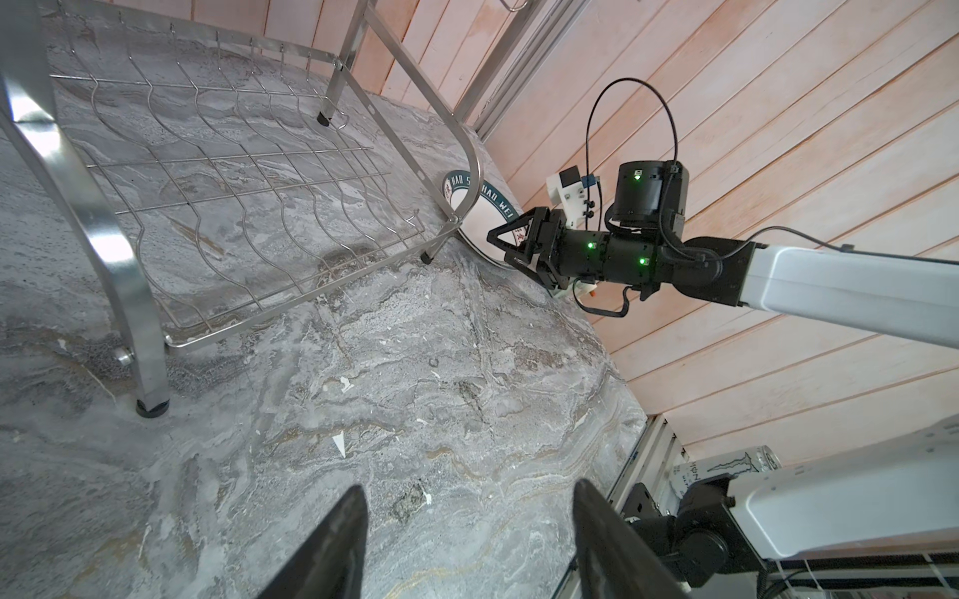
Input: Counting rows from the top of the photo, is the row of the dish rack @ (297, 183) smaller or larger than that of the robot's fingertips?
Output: Smaller.
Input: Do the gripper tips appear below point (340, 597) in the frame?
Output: No.
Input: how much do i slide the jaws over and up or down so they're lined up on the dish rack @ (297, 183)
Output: Left 7.6 inches; up 1.4 inches.
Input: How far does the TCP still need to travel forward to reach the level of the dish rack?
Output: Around 13.7 inches.
